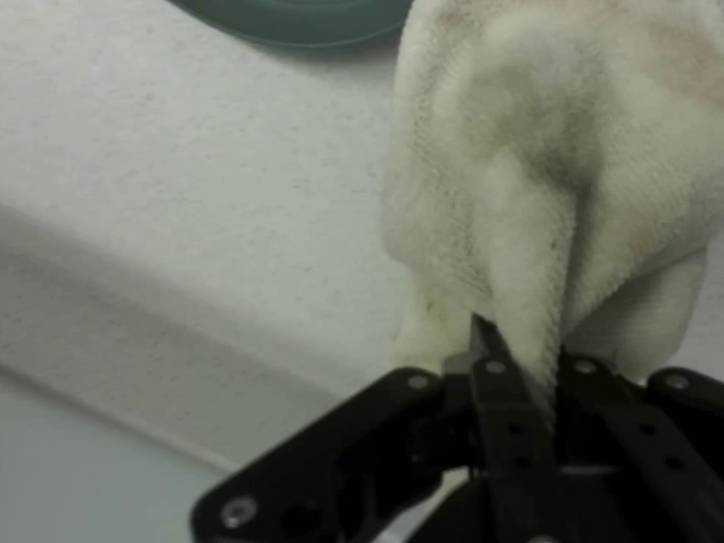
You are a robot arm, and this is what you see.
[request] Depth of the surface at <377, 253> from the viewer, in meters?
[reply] around 0.388 meters
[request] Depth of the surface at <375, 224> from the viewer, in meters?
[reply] around 0.374 meters
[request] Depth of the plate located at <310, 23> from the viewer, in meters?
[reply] around 0.304 meters
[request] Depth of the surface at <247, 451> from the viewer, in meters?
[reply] around 0.561 meters
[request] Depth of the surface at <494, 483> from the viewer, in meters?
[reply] around 0.082 meters
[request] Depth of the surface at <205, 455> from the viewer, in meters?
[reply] around 0.579 meters
